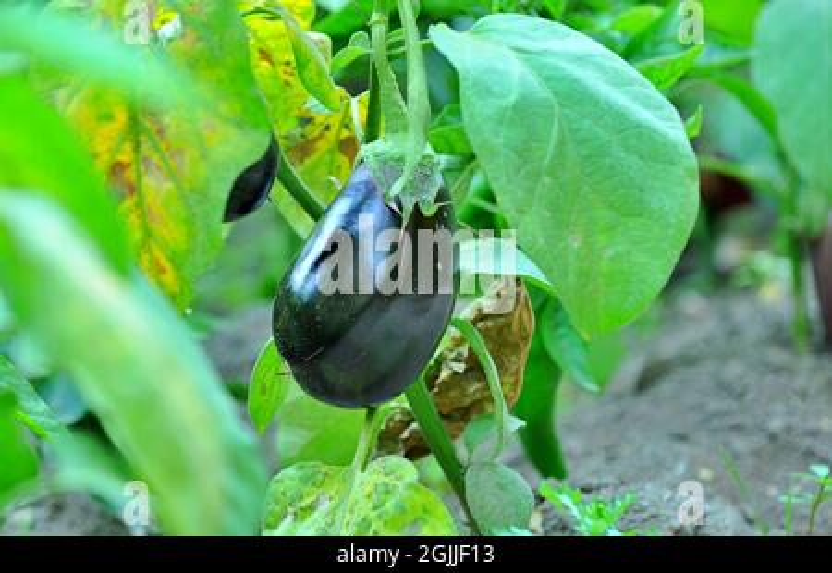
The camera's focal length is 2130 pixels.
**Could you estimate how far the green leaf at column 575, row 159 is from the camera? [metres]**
1.020

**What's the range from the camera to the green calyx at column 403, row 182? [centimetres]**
99.5

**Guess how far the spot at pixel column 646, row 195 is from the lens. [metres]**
1.015

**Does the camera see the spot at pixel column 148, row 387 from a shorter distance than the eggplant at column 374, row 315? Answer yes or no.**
Yes.

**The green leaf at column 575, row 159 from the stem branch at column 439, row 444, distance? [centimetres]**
23.0

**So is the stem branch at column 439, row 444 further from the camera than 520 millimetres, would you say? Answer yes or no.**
Yes.

